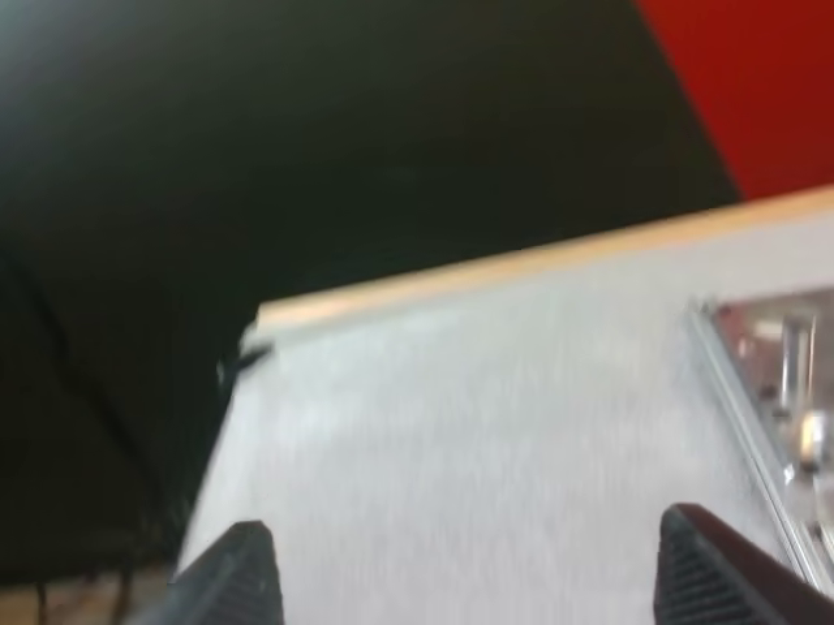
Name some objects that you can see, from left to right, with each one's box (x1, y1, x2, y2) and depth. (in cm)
1. metal tray: [688, 289, 834, 596]; 50.9 cm
2. silver metal cylinder: [779, 316, 816, 413]; 46.5 cm
3. silver metal cylinder: [798, 410, 829, 473]; 45.8 cm

